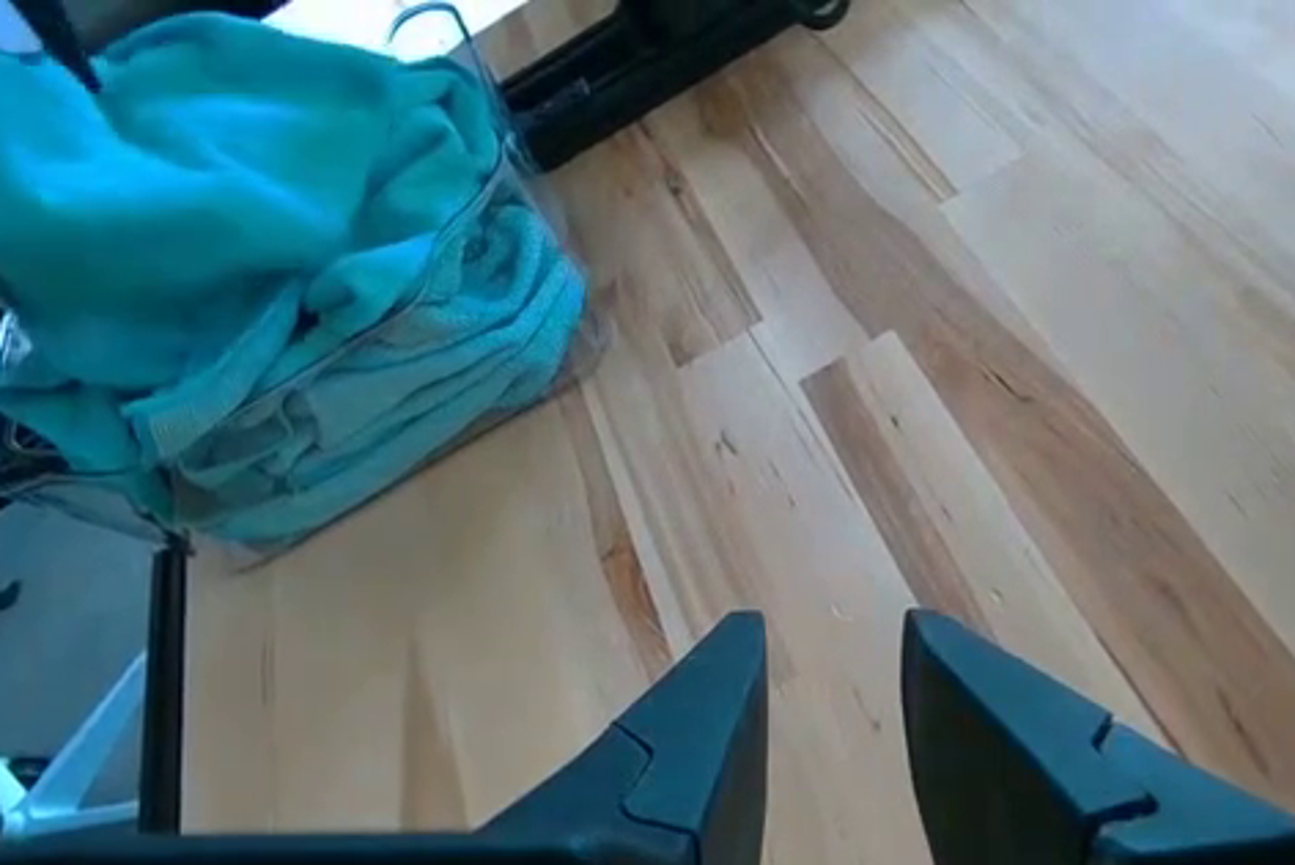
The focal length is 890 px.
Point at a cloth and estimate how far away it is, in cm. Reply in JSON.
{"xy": [223, 215], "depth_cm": 31.7}
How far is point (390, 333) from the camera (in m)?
0.353
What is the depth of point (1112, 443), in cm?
30.5
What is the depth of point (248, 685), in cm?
39.5
